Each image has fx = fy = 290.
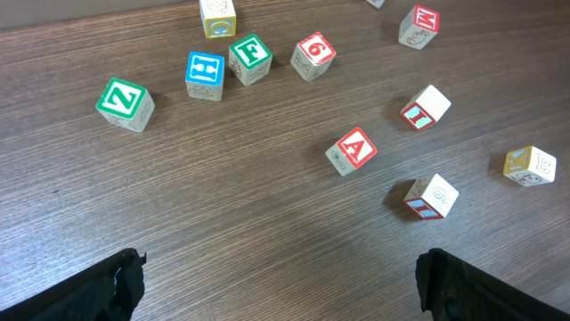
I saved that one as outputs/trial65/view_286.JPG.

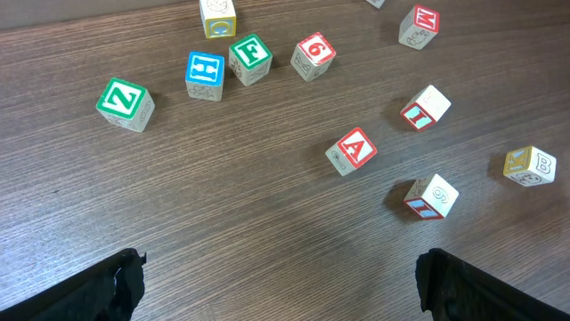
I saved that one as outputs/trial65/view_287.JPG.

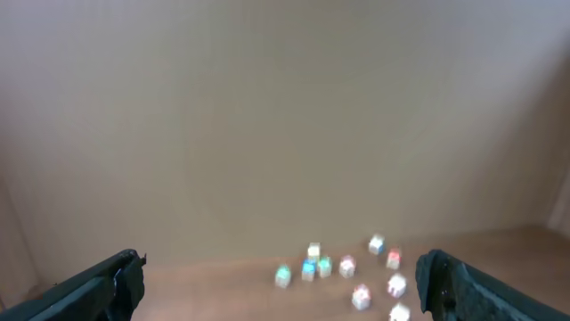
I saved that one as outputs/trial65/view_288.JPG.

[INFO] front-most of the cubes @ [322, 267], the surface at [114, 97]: surface at [114, 97]
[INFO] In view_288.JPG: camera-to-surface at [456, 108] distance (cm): 75.8
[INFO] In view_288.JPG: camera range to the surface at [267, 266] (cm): 81.0
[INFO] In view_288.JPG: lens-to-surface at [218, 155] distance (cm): 70.0
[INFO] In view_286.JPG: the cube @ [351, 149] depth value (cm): 25.5
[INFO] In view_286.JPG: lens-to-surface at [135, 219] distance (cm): 23.3
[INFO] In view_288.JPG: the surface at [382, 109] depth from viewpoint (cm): 72.3
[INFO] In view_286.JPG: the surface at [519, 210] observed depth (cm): 30.9
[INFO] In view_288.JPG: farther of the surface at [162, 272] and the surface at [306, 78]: surface at [162, 272]
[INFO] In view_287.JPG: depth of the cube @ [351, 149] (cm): 25.5
